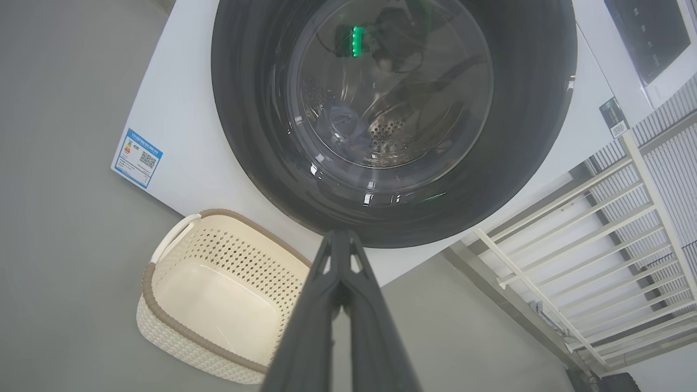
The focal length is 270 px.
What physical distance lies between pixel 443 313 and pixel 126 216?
3.778 ft

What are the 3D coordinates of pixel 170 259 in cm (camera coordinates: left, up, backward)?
(29.2, -8.0, -42.5)

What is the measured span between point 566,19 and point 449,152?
0.667 feet

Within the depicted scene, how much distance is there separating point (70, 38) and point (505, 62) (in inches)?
38.81

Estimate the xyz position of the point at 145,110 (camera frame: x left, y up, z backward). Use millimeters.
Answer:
(336, 165, -422)

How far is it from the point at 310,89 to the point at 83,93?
0.57 metres

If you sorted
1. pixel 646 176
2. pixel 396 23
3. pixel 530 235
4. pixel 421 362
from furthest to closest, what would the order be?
1. pixel 530 235
2. pixel 646 176
3. pixel 421 362
4. pixel 396 23

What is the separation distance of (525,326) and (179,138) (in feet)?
7.20

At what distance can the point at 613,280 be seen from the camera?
1.74m

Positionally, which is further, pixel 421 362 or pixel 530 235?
pixel 530 235

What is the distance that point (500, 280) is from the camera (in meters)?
1.77

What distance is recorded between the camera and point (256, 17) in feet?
1.05

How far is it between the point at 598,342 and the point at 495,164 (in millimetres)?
2741

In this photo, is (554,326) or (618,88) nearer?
(618,88)

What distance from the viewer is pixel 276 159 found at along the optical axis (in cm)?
42.3

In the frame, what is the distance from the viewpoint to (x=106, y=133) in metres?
0.55

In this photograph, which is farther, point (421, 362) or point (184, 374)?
point (421, 362)

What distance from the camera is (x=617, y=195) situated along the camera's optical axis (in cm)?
139.3

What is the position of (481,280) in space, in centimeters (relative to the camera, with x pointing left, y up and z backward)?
(-82.2, -44.1, -165.0)

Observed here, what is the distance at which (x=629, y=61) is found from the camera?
34.4cm

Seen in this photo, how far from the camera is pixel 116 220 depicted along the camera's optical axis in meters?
0.47

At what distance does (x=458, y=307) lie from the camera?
51.31 inches

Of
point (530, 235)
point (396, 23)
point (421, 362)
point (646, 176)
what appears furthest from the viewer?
point (530, 235)
